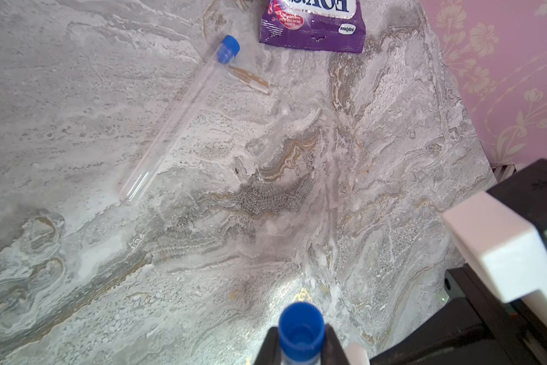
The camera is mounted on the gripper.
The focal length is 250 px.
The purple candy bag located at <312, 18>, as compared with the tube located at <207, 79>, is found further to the right in the image.
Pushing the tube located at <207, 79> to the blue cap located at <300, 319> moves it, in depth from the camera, closer
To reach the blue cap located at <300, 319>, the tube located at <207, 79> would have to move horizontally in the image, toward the right.
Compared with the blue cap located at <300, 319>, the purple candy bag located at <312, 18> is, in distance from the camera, farther.
